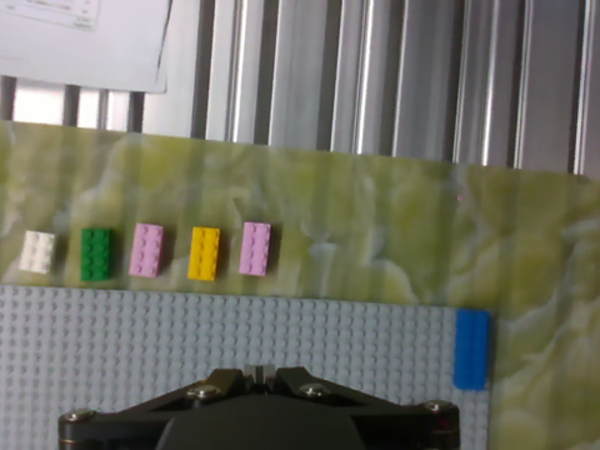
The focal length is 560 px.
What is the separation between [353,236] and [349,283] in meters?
0.029

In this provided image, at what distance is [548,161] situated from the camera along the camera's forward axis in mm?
369

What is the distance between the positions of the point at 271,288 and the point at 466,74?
0.603ft

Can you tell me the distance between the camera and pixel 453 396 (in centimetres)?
36.0

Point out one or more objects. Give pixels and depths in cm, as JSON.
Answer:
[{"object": "blue block", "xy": [471, 348], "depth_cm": 35.1}]

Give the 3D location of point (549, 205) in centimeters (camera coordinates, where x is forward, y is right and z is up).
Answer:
(36.8, 15.7, 1.2)

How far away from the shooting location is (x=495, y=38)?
367 millimetres

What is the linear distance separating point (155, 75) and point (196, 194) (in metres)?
0.079

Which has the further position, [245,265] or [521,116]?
[521,116]

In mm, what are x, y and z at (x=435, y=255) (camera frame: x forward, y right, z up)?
(362, 85, -19)

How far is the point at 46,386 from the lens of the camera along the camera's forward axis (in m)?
0.340

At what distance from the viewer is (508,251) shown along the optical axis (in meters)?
0.365

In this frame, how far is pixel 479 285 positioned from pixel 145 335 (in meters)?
0.211

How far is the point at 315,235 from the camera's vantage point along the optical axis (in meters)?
0.357

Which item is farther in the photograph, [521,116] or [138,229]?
[521,116]

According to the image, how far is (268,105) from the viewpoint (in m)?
0.357

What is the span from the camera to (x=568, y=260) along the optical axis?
1.208 ft
